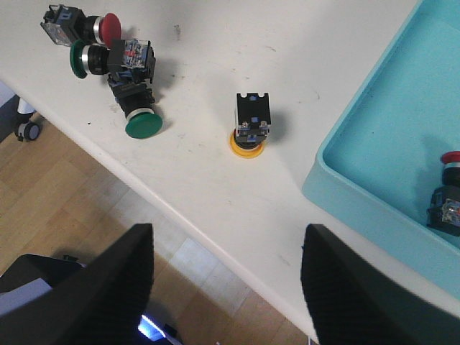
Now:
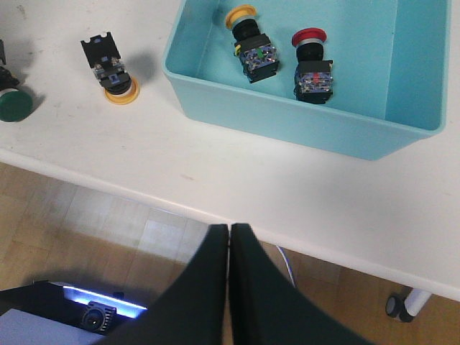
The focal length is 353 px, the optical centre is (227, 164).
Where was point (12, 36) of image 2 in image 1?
[161, 53]
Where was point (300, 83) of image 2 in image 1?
[441, 208]
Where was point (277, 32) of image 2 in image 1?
[426, 138]
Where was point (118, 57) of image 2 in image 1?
[268, 122]
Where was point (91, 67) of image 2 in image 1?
[239, 123]
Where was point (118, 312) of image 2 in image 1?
hidden
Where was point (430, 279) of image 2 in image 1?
out of view
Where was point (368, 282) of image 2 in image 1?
out of view
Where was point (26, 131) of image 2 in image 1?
[144, 152]
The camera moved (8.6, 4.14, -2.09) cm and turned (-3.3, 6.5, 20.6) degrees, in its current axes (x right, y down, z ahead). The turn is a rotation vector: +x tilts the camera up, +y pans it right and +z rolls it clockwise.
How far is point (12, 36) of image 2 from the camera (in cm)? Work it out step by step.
Match in image 1: (161, 53)
Lens distortion: small
Corrected for the turn = (161, 53) rotated by (3.3, -6.5, -20.6) degrees = (77, 66)
Shift in x = 77 - 12 = 65 px
Pixels from centre = 77 - 227 = -150 px
Depth = (focal length × move right - pixels from centre × move ahead) / shift = (353 × 8.6 - (-150) × (-2.09)) / 65 = (3035.8 - 313.5) / 65 = 2722.3 / 65 = 41.9 cm
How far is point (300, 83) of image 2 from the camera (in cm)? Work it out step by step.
Match in image 1: (441, 208)
Lens distortion: small
Corrected for the turn = (441, 208) rotated by (3.3, -6.5, -20.6) degrees = (388, 119)
Shift in x = 388 - 300 = 88 px
Pixels from centre = 388 - 227 = 161 px
Depth = (focal length × move right - pixels from centre × move ahead) / shift = (353 × 8.6 - 161 × (-2.09)) / 88 = (3035.8 - (-336.49)) / 88 = 3372.29 / 88 = 38.3 cm
